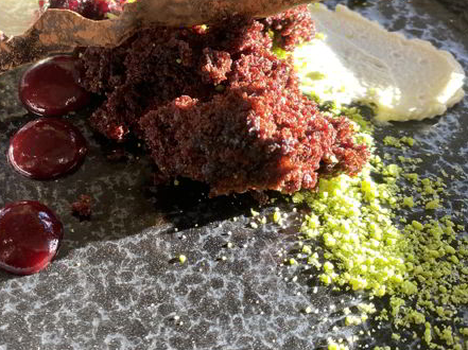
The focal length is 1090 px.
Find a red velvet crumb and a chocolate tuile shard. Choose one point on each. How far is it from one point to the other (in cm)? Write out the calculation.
Red velvet crumb: at (219, 107), depth ≈ 31.0 cm
Chocolate tuile shard: at (139, 14), depth ≈ 32.3 cm
Difference in the image plane ≈ 3.6 cm
Depth difference = 32.3 - 31.0 = 1.3 cm
Total distance = sqrt(difference in the image plane^2 + depth difference^2) = sqrt(3.6^2 + 1.3^2) = 3.8 cm
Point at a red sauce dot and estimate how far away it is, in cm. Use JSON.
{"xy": [22, 238], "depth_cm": 30.8}
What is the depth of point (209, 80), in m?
0.319
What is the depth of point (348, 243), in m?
0.310
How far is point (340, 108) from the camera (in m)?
0.343
